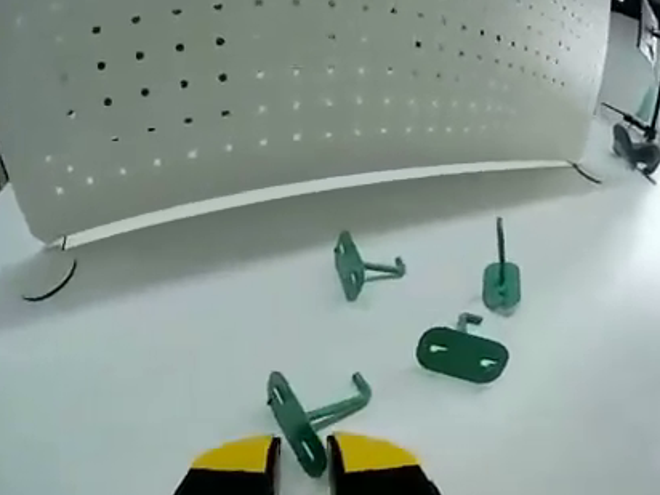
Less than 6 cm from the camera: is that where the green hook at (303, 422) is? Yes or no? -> No.
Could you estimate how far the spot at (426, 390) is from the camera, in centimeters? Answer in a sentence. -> Along the camera's viewing axis, the spot at (426, 390) is 14.2 cm out.
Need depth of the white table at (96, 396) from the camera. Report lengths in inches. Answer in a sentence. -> Seen from the camera, the white table at (96, 396) lies at a depth of 4.8 in.
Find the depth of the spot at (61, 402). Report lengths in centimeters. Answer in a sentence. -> From the viewpoint of this photo, the spot at (61, 402) is 11.3 cm away.
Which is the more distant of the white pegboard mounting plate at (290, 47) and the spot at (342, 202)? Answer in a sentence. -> Out of the white pegboard mounting plate at (290, 47) and the spot at (342, 202), the one further from the camera is the spot at (342, 202).
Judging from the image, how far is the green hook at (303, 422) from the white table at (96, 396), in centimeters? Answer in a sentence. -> Measured point to point, the green hook at (303, 422) and the white table at (96, 396) are 10.1 cm apart.
